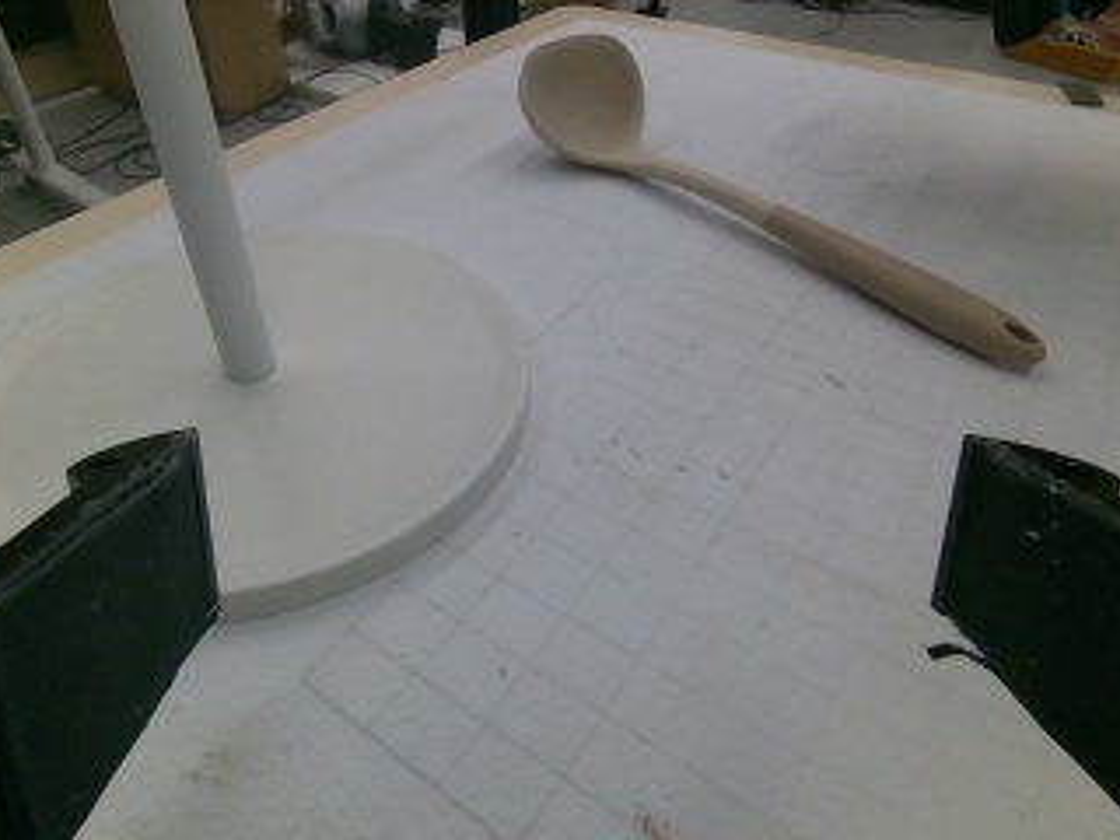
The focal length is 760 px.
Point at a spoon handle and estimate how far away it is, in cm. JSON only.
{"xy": [915, 292], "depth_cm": 31.9}
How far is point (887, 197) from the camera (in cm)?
41.7
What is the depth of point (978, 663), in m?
0.207
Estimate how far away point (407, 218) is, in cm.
39.8
